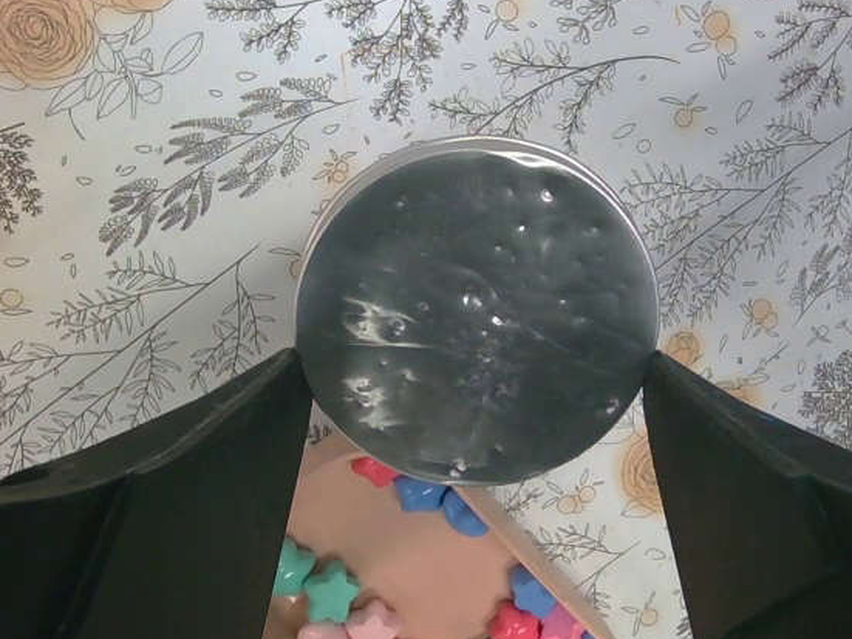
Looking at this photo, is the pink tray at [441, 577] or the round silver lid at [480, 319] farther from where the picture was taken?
the pink tray
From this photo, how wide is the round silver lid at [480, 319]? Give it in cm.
approximately 8.1 cm
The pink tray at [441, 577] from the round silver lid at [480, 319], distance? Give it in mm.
approximately 179 mm
